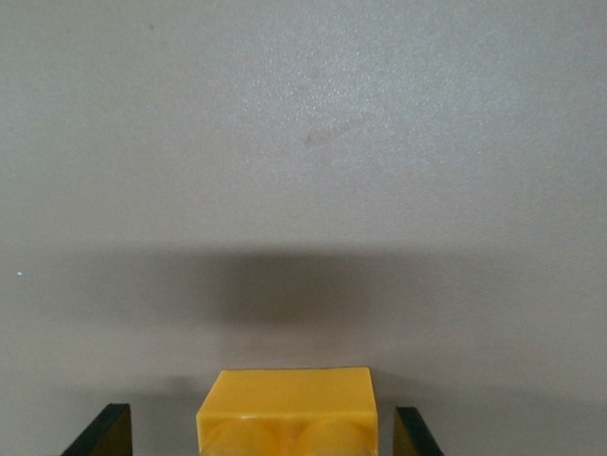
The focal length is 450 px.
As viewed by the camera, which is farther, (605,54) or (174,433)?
(174,433)

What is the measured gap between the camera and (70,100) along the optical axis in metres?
0.176

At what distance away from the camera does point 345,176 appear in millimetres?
174

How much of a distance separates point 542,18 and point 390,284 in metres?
0.111

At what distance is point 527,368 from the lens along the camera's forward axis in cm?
17.8

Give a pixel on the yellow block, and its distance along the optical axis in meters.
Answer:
(289, 438), 0.145 meters

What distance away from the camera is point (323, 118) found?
0.564ft

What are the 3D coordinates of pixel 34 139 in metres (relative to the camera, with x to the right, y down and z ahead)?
(-0.109, -0.036, 0.178)

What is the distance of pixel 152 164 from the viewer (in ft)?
0.580

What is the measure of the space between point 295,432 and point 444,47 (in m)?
0.147

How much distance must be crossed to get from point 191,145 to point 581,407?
0.189 metres

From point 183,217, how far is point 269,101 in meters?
0.057

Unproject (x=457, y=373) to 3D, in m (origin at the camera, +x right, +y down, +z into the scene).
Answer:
(0.063, 0.059, 0.179)

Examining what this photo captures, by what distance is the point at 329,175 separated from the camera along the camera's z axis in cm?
17.4

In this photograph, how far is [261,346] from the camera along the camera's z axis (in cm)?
18.2

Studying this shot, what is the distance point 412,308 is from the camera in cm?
17.8
